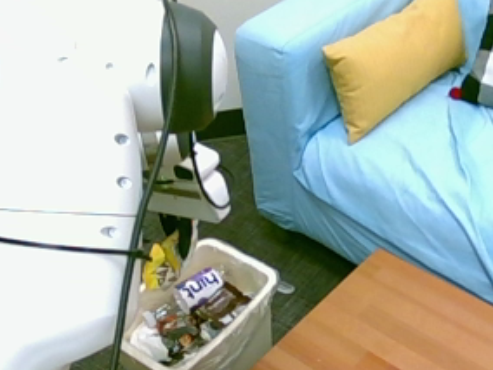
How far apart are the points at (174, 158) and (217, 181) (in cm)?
13.5
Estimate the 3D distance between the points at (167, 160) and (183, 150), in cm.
2.7
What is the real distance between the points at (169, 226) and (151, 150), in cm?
24.5
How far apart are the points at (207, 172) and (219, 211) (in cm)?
6.5
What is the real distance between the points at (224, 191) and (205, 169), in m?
0.055
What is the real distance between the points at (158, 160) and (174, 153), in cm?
2.4
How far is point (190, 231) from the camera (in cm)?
115.3
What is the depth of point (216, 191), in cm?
105.4
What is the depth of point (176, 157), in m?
0.931
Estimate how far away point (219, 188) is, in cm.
106.2
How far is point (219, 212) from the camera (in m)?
1.068
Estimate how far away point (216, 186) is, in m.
1.055
